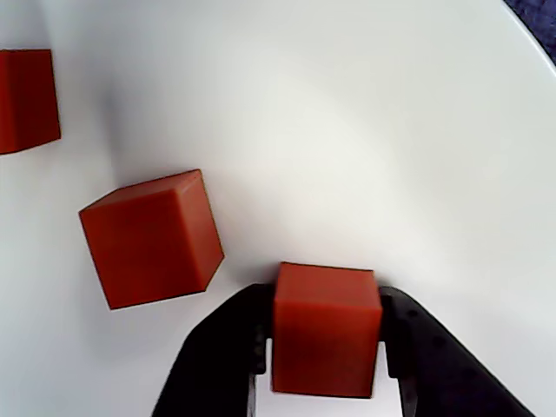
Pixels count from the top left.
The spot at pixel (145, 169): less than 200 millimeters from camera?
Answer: yes
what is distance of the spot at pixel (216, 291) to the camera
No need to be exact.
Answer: about 105 millimeters
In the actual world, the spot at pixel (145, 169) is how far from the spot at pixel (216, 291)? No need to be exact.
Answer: about 32 millimeters
